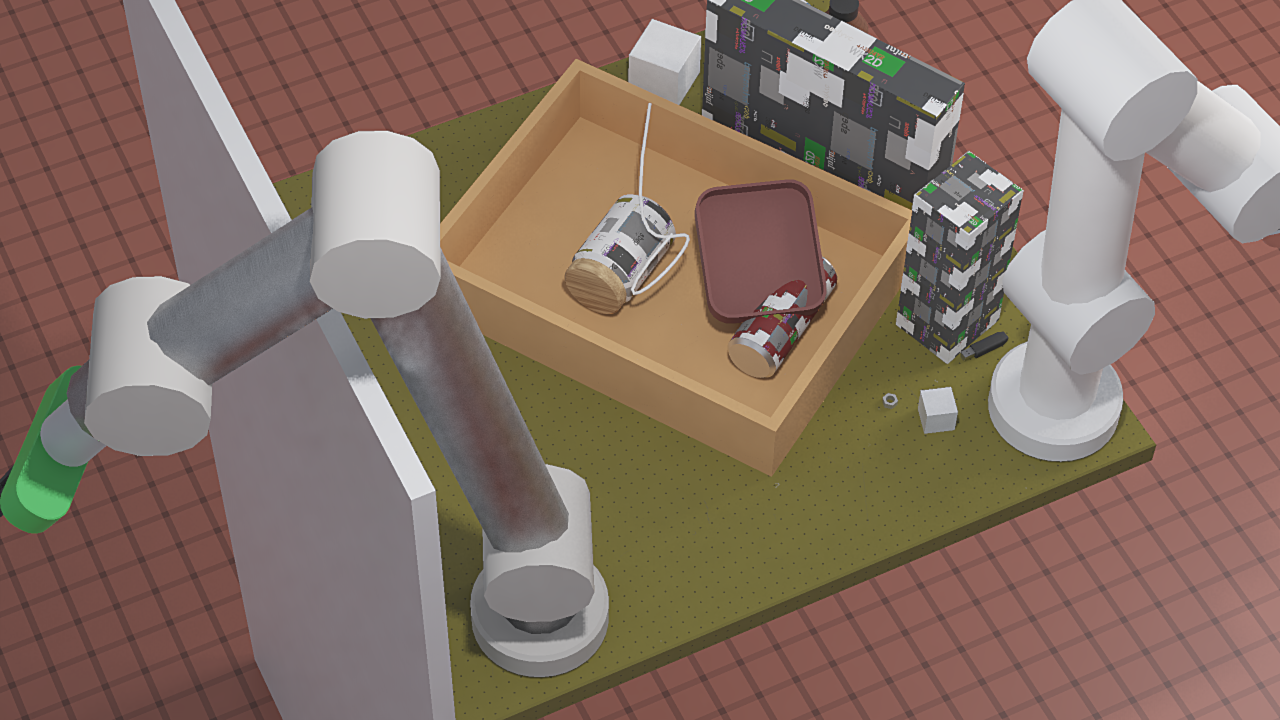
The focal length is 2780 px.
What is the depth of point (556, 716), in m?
3.497
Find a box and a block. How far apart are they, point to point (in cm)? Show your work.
Box: pixel (829, 95), depth ≈ 272.1 cm
Block: pixel (665, 61), depth ≈ 286.8 cm
Offset across the image ≈ 16.6 cm
Depth offset = 286.8 - 272.1 = 14.7 cm
Distance = √(offset across the image² + depth offset²) = √(16.6² + 14.7²) = 22.2 cm
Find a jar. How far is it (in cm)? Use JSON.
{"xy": [618, 254], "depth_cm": 270.0}
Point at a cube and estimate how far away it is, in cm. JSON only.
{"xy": [937, 410], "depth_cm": 264.4}
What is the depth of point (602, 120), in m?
2.876
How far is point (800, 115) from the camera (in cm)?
277.1
